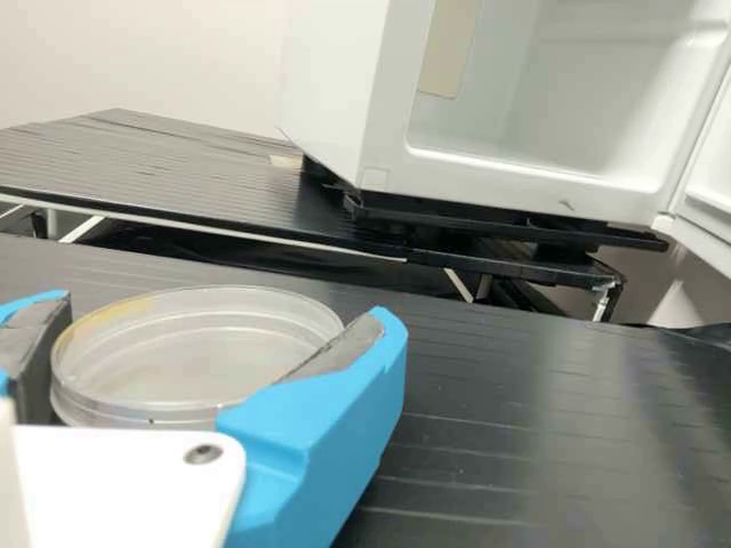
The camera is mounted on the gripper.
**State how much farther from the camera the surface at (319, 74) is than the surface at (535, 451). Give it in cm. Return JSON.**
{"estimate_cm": 30.3}

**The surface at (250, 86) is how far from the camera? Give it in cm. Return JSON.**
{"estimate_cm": 106.4}

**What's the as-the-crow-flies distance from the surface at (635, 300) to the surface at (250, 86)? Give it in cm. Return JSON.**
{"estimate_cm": 84.5}

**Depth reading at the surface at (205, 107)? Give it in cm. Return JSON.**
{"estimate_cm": 106.8}

